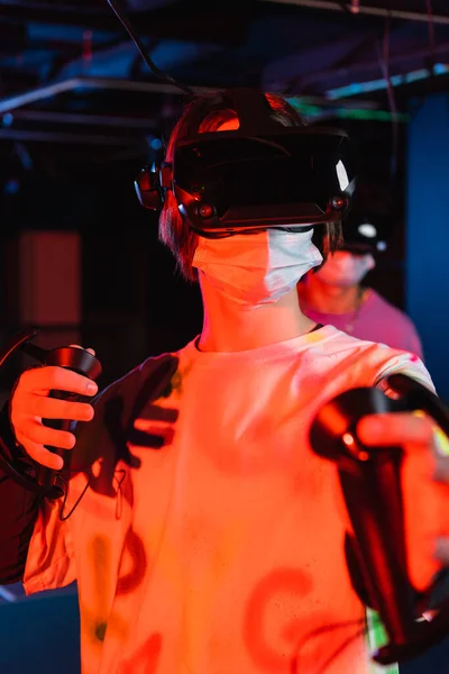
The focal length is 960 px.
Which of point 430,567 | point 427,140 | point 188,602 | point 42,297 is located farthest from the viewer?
point 42,297

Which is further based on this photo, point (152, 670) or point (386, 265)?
point (386, 265)

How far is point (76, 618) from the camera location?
9.64 ft

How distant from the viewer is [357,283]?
11.9 ft

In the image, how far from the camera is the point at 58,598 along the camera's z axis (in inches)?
118

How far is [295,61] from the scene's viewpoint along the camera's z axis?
459 centimetres

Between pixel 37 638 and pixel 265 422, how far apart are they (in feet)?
6.42

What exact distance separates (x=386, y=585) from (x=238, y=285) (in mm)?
412

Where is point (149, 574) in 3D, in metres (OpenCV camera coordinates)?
(-0.09, 0.29, 1.19)

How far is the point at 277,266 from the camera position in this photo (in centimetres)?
119

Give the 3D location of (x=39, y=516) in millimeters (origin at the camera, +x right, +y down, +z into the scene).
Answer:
(-248, 241, 1289)

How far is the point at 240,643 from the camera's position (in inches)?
44.5

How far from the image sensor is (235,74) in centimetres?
500

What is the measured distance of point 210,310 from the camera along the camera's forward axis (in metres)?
1.26

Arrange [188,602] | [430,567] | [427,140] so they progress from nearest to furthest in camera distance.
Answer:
[430,567] < [188,602] < [427,140]

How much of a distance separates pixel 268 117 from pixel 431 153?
4.66 meters

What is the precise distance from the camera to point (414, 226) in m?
5.75

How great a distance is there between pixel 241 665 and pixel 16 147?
6.90m

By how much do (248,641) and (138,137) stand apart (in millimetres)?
5137

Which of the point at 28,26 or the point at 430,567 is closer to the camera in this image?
the point at 430,567

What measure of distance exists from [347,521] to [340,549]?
0.11ft

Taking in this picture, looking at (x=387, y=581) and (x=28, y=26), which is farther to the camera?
(x=28, y=26)

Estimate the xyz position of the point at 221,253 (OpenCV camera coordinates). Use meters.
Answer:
(0.00, -0.10, 1.20)
